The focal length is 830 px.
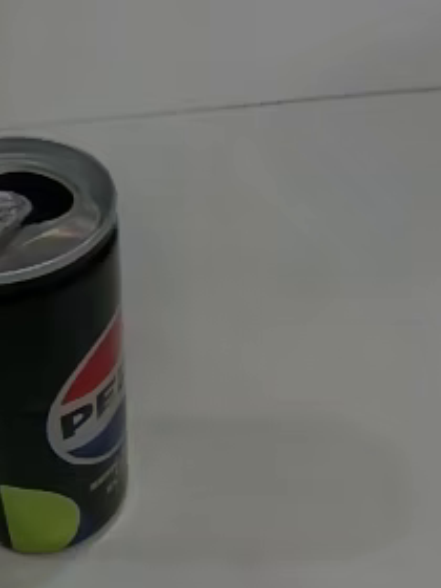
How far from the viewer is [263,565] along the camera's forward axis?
22.8 centimetres

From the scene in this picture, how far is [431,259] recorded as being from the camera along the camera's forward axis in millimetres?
337

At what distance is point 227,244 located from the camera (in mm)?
339

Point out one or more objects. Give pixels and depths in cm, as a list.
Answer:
- can (7, 345): 17.0 cm

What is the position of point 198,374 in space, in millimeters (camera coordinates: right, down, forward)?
(-8, 28, 283)

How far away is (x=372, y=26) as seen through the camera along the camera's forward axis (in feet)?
1.611

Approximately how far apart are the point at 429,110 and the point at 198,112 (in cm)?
11.0

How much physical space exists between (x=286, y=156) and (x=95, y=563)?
0.223 m

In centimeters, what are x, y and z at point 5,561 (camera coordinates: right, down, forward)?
(-6.1, 7.6, 22.2)

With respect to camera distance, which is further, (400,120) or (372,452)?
(400,120)

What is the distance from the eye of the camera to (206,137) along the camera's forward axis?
39.8 centimetres

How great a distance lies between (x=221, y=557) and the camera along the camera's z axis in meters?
0.229

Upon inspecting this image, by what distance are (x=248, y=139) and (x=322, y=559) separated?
22.2cm

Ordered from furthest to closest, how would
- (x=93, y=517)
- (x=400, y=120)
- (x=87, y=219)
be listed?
(x=400, y=120)
(x=93, y=517)
(x=87, y=219)

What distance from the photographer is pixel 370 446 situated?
264mm

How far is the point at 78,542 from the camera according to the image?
0.226 meters

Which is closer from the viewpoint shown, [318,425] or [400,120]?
[318,425]

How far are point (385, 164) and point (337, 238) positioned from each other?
6.0 cm
